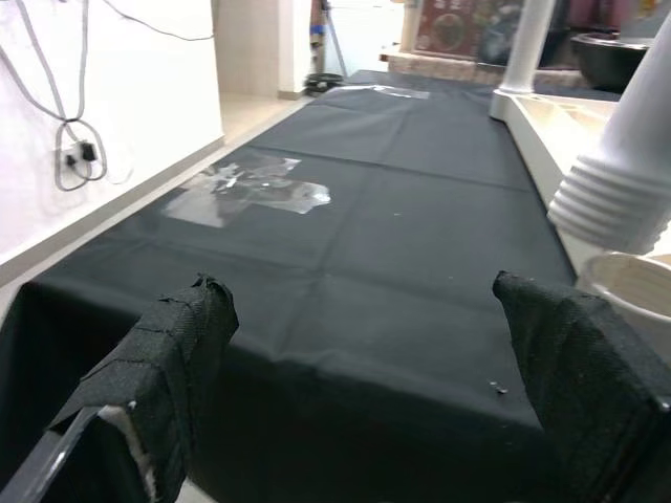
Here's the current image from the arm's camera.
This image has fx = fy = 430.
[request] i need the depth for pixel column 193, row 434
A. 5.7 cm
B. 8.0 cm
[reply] B. 8.0 cm
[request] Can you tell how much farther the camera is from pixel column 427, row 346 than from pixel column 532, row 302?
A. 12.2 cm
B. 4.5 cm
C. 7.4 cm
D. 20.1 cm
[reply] A. 12.2 cm
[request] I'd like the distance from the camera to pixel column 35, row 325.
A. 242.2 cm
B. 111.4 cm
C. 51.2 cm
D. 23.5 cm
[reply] D. 23.5 cm
